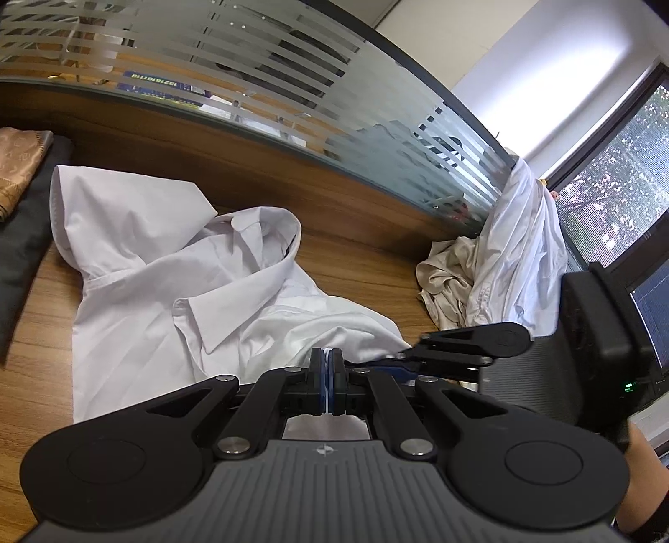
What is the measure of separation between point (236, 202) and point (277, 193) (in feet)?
0.227

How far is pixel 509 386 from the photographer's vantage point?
17.8cm

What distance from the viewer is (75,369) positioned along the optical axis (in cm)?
21.4

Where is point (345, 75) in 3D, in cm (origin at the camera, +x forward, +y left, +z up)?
(35.3, -2.4, 27.7)

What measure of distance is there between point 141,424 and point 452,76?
4.535 ft

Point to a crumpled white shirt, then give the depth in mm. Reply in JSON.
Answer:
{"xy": [176, 292], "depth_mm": 314}

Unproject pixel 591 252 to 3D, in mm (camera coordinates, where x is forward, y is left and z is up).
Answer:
(1210, -1401, 153)

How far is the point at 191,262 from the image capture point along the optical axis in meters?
0.321

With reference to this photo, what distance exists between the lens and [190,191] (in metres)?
0.370

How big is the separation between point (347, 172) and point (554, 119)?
1552 mm

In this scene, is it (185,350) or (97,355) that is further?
(185,350)

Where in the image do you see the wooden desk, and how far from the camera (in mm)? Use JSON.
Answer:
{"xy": [360, 271], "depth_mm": 613}

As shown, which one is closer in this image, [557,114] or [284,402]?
[284,402]

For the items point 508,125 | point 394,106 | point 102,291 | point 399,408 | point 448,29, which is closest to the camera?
point 399,408

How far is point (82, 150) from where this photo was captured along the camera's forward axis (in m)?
0.311

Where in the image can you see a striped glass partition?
(293, 83)

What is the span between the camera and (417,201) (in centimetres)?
61.7

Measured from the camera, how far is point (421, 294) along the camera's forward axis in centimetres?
66.9

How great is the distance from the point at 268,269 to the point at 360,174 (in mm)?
255

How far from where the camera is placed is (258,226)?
391 millimetres
